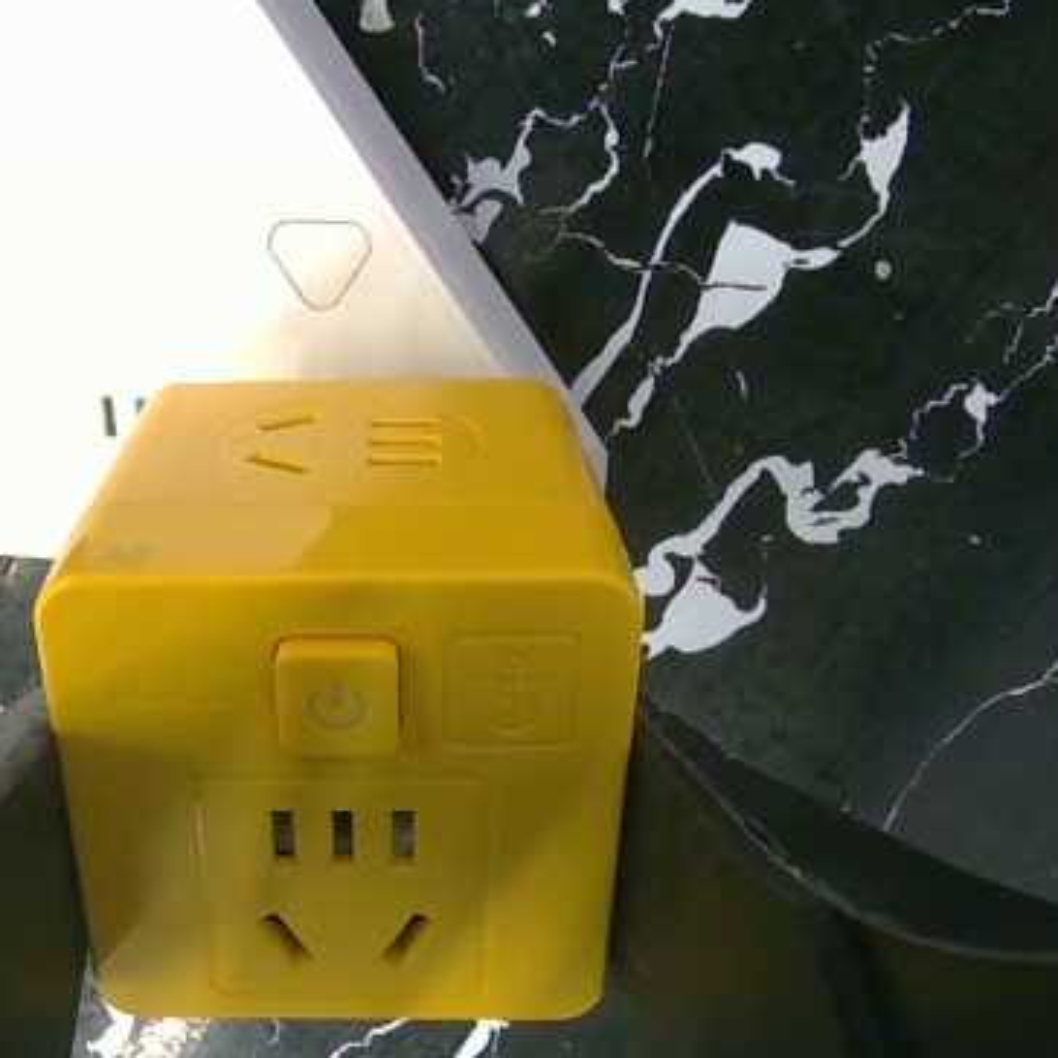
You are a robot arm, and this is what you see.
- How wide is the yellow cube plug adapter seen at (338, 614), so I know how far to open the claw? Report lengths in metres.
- Maybe 0.057 metres.
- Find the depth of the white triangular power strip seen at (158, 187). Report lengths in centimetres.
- I'd say 17.4 centimetres.
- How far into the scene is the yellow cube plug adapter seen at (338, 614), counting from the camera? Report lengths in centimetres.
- Around 10.7 centimetres.
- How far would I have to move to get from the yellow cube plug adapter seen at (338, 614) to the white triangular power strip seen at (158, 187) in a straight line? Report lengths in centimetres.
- Roughly 9.5 centimetres in a straight line.
